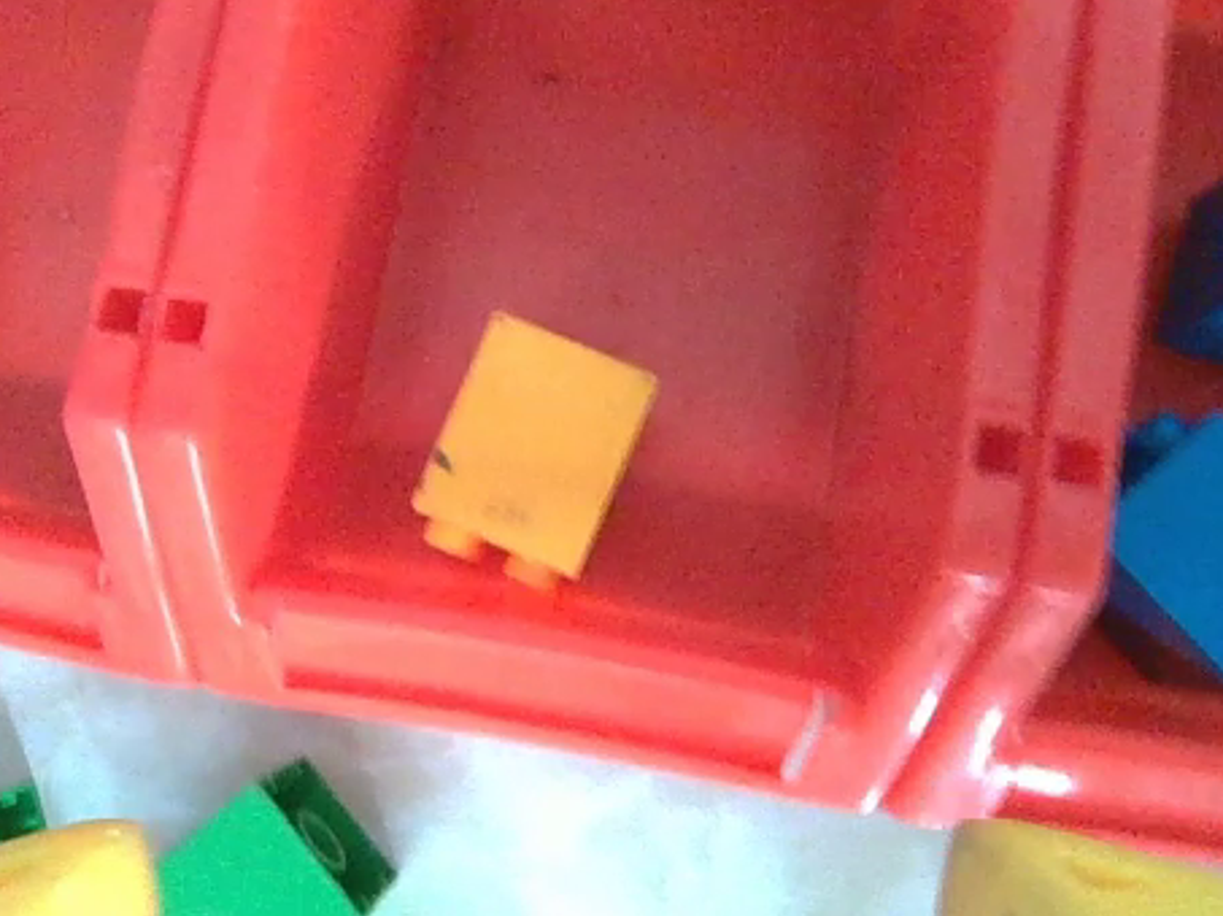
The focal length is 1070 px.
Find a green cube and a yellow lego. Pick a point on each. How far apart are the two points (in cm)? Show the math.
Green cube: pixel (282, 874), depth ~ 18.5 cm
Yellow lego: pixel (546, 420), depth ~ 18.9 cm
Gap in the image plane ~ 9.2 cm
Depth gap = 18.9 - 18.5 = 0.4 cm
Distance = sqrt(gap in the image plane**2 + depth gap**2) = sqrt(9.2**2 + 0.4**2) = 9.2 cm
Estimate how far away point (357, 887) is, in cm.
19.6
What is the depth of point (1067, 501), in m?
0.139
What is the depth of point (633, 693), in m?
0.178
